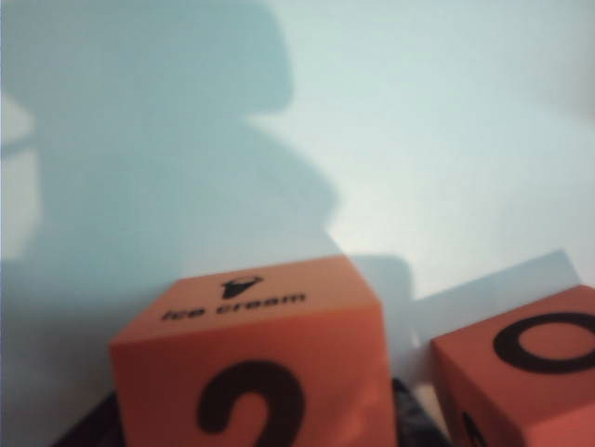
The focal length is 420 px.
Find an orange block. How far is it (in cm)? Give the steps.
Location: (267, 356)
Endpoints: (116, 382), (386, 348)
Size in pixels = √((386 - 116)² + (382 - 348)²) = 272 px
Physical size ≈ 5.0 cm
Distance from the camera = focal length × physical size / size in pixels = 420 × 5.0 / 272 = 7.7 cm
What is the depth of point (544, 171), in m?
0.13
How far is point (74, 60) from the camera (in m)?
0.12
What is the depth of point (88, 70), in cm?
12.1
